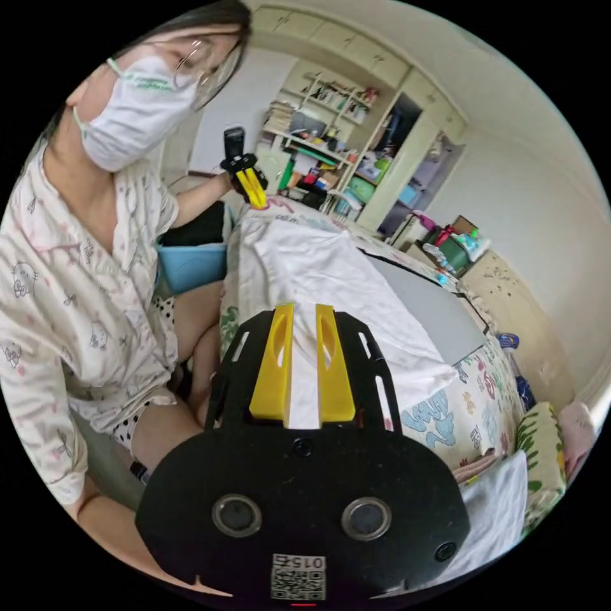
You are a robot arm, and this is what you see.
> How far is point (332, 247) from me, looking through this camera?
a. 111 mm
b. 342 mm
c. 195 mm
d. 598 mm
d. 598 mm
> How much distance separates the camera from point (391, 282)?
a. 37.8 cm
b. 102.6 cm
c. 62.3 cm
c. 62.3 cm
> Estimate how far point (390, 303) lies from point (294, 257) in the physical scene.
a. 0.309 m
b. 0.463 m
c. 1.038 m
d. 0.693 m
a. 0.309 m
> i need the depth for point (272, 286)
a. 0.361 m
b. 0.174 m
a. 0.361 m
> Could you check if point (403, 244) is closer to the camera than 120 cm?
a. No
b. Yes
a. No
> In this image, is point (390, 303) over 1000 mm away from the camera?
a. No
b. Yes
a. No
